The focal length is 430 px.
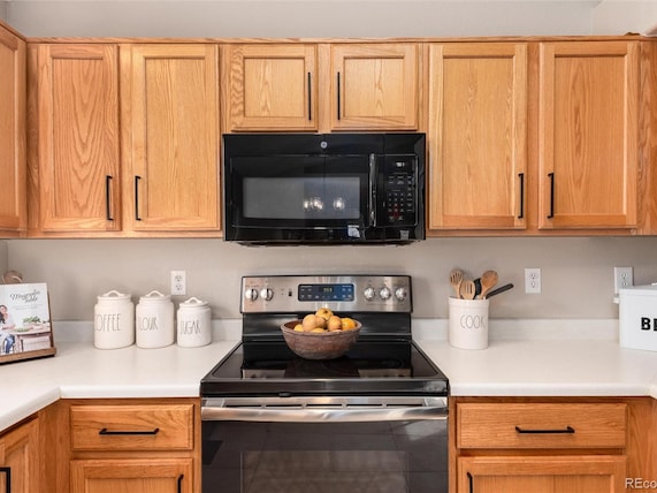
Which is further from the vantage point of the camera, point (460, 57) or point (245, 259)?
point (245, 259)

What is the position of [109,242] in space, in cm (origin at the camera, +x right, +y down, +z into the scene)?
(-101, -2, 201)

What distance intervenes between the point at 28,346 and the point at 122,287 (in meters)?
0.46

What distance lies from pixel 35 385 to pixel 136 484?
1.44 ft

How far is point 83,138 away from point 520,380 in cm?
179

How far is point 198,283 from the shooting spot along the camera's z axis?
79.9 inches

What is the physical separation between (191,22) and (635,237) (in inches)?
89.5

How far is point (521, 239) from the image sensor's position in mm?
2004

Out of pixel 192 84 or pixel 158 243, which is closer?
pixel 192 84

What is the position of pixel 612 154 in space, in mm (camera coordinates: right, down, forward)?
(1091, -351, 1659)

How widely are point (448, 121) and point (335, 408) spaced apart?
3.70ft

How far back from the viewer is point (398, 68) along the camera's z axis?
66.1 inches

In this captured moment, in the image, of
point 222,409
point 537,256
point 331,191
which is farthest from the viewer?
point 537,256

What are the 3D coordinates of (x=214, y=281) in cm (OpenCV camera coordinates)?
(-53, 16, 203)

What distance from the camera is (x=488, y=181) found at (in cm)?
167

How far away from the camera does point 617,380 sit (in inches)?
53.9

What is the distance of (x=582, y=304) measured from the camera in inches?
78.9

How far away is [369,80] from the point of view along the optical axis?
168cm

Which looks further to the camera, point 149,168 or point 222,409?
point 149,168

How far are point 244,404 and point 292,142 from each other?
935 mm

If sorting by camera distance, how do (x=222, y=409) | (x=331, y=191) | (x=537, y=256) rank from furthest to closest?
(x=537, y=256) → (x=331, y=191) → (x=222, y=409)

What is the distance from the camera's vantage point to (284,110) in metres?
1.68

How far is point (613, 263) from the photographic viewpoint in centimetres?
200
